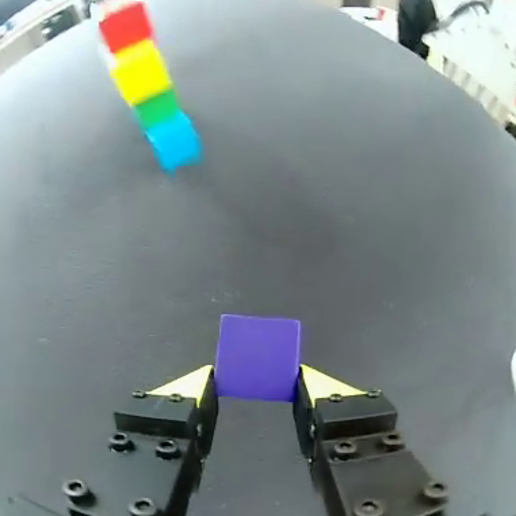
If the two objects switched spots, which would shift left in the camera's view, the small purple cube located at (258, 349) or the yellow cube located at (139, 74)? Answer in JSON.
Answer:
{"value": "the small purple cube"}
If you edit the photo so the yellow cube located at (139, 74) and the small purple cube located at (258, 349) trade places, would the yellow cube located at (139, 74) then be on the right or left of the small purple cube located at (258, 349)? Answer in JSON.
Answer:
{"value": "right"}
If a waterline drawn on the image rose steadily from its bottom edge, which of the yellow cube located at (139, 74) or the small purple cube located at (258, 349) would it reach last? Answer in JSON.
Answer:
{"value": "the yellow cube"}
